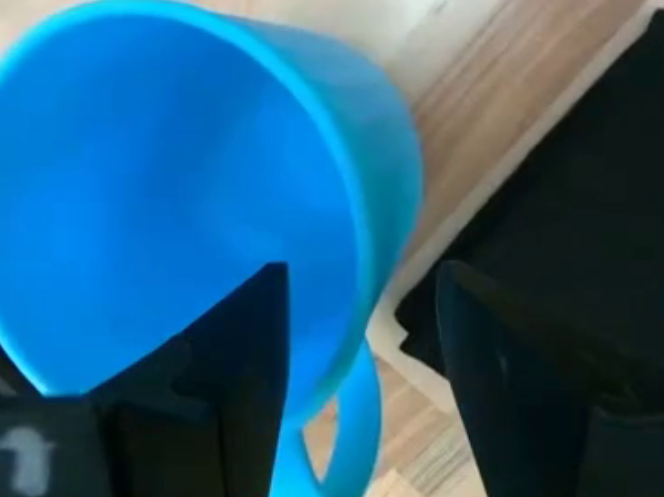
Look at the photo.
From the hand's current position, the blue cup is to the left.
The forward distance from the fingertips along the gripper's pointing direction to the blue cup is 6.6 centimeters.
The up/down move of the end effector in its own frame that lines it up with the blue cup is 0.9 centimeters up.
